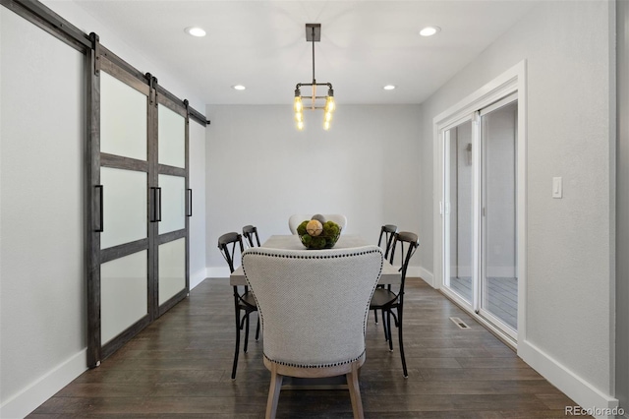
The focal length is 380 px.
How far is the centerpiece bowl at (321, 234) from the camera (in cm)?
241.6
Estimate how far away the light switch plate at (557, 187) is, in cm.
223.8
